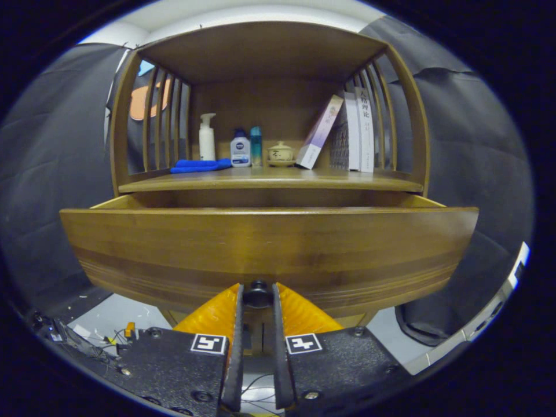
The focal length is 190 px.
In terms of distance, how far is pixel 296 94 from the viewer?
49.4 cm

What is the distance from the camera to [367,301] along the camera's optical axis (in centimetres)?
16.2

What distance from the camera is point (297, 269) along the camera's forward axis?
0.477 feet

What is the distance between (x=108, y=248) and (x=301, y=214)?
205 millimetres

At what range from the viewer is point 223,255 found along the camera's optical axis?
5.48 inches

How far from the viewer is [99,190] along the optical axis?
697mm

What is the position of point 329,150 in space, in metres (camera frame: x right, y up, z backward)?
(0.168, 0.213, -0.557)

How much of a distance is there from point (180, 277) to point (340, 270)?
5.72 inches

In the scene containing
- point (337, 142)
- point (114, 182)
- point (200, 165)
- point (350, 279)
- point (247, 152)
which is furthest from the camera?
point (247, 152)

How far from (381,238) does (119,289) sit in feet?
1.007

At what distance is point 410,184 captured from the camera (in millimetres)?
250

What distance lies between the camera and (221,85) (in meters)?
0.472

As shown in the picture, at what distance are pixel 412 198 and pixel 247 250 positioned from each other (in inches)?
10.91

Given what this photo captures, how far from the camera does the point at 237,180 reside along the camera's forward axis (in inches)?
9.84

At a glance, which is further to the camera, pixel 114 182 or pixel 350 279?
pixel 114 182

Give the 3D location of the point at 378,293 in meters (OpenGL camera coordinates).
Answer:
(0.113, -0.104, -0.160)

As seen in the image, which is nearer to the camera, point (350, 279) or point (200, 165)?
point (350, 279)

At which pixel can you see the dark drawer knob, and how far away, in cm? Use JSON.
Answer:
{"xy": [258, 294], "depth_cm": 12.4}
